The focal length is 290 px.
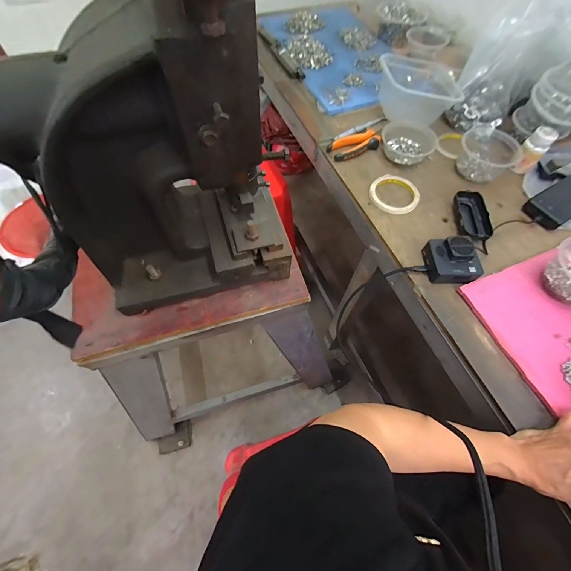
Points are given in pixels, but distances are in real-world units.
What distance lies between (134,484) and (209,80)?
1127 mm

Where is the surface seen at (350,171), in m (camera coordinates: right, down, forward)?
(0.140, -0.247, 0.622)

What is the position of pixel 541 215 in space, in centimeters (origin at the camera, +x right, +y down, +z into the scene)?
(49.4, -13.5, 55.7)

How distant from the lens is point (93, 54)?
243 mm

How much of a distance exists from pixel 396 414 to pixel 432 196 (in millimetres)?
452

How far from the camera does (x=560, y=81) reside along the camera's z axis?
615 millimetres

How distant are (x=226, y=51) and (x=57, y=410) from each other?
125.2 cm

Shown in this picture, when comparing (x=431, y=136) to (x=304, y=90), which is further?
(x=304, y=90)

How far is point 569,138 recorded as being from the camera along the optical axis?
0.695 meters

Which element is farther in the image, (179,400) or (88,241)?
(179,400)

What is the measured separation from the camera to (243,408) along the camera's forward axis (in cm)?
103.1

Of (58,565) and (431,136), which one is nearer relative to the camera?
(431,136)

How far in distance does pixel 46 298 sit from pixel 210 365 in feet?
2.590

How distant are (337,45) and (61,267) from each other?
933 millimetres

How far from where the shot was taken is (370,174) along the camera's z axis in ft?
2.004

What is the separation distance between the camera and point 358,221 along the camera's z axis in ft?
1.958

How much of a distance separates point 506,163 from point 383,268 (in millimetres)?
381

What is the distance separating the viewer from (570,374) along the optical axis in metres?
0.416

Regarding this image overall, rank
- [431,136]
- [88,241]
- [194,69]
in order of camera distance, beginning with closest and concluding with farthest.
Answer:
[194,69] < [88,241] < [431,136]

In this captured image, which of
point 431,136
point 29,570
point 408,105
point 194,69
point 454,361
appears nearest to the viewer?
point 194,69

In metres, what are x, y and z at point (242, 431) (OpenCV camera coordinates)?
(-0.150, 0.514, 1.015)

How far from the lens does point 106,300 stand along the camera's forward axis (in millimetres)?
504

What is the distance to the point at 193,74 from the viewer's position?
0.249m
